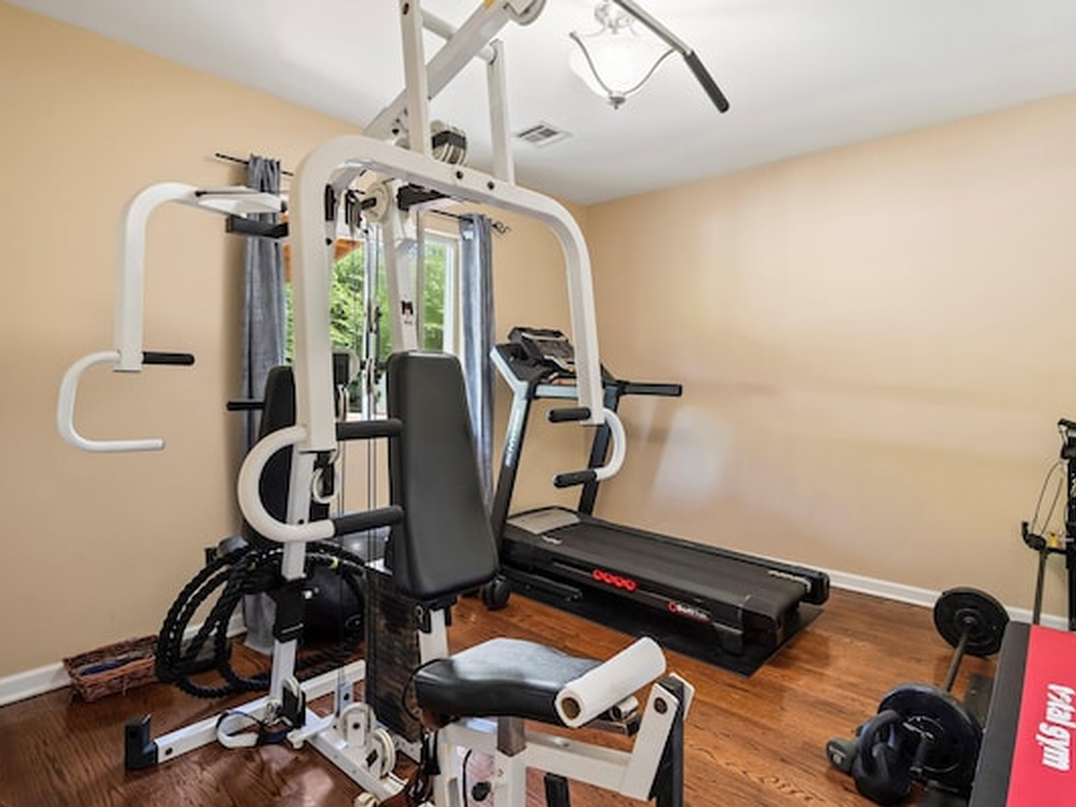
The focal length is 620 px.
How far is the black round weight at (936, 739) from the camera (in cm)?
179.2
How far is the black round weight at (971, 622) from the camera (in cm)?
264.3
